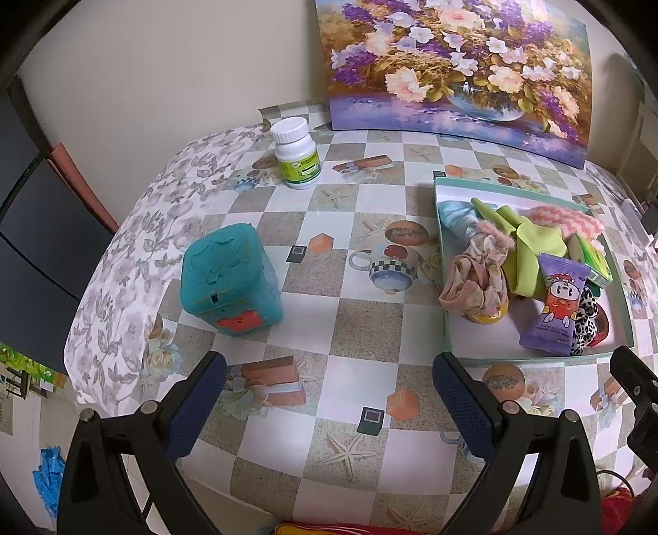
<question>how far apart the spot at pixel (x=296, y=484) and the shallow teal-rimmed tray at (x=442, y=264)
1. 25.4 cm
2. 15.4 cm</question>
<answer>1.</answer>
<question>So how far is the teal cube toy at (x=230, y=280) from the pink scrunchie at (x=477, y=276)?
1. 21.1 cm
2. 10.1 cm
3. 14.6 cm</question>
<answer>1.</answer>
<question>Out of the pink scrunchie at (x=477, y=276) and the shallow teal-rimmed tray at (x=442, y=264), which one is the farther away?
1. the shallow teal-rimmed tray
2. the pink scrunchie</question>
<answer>1.</answer>
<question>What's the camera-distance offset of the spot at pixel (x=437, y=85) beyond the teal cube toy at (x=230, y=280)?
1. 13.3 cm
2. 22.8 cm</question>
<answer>1.</answer>
